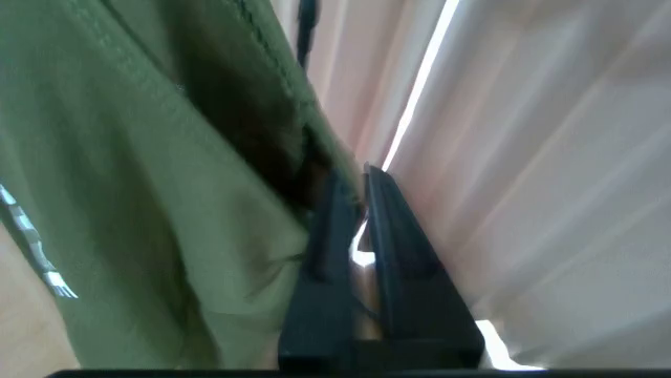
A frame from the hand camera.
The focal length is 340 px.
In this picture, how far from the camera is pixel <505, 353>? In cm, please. 93.8 cm
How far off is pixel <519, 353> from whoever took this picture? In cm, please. 90.4 cm
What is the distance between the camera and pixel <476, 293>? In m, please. 0.909 m
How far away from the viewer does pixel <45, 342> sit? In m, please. 0.868 m
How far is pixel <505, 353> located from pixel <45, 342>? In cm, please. 122.6 cm
